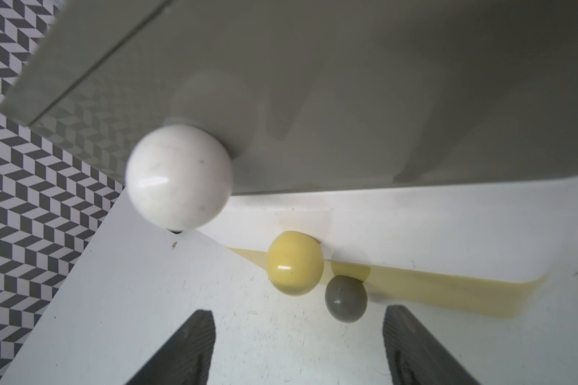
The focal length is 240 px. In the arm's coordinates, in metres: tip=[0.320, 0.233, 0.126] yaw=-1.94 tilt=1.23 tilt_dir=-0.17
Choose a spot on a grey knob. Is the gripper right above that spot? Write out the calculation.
Grey knob: at (343, 300)
Spot straight below the gripper: (374, 355)
Error right in the image ≈ 0.001 m
Error up in the image ≈ 0.021 m
Image right, in the arm's axes = (cos(yaw), sin(yaw)) = (cos(-1.94), sin(-1.94)) = (-0.361, -0.933)
Image up, in the arm's axes = (-sin(yaw), cos(yaw)) = (0.933, -0.361)
Move = error right * image right + error up * image up = 0.001 * (-0.361, -0.933) + 0.021 * (0.933, -0.361) = (0.019, -0.009) m
Target = tip + move = (0.320, 0.233) + (0.019, -0.009) = (0.339, 0.224) m
Distance to move = sqrt(0.019^2 + (-0.009)^2) = 0.021 m
Lined up (within 0.02 m)? 0.021 >= 0.02, so no
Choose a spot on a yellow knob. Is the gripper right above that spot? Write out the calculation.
Yellow knob: at (295, 255)
Spot straight below the gripper: (374, 355)
Error right in the image ≈ -0.001 m
Error up in the image ≈ 0.025 m
Image right, in the arm's axes = (cos(yaw), sin(yaw)) = (cos(-1.94), sin(-1.94)) = (-0.361, -0.933)
Image up, in the arm's axes = (-sin(yaw), cos(yaw)) = (0.933, -0.361)
Move = error right * image right + error up * image up = -0.001 * (-0.361, -0.933) + 0.025 * (0.933, -0.361) = (0.024, -0.008) m
Target = tip + move = (0.320, 0.233) + (0.024, -0.008) = (0.344, 0.225) m
Distance to move = sqrt(0.024^2 + (-0.008)^2) = 0.025 m
Lined up (within 0.02 m)? 0.025 >= 0.02, so no
